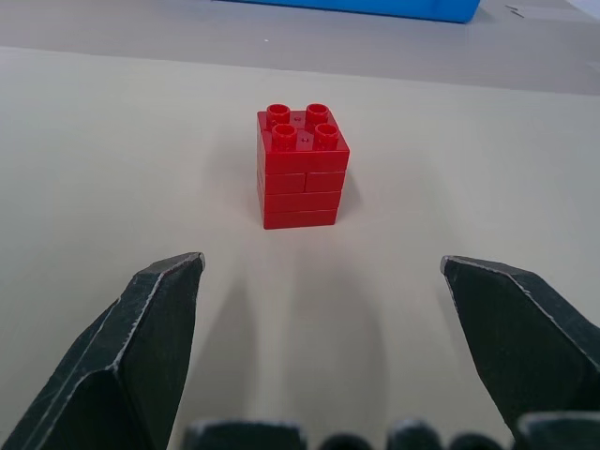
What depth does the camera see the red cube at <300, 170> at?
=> 139 mm
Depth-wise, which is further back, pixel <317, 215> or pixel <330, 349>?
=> Pixel <317, 215>
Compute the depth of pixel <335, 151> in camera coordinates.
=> 136 mm
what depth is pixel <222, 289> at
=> 126 mm
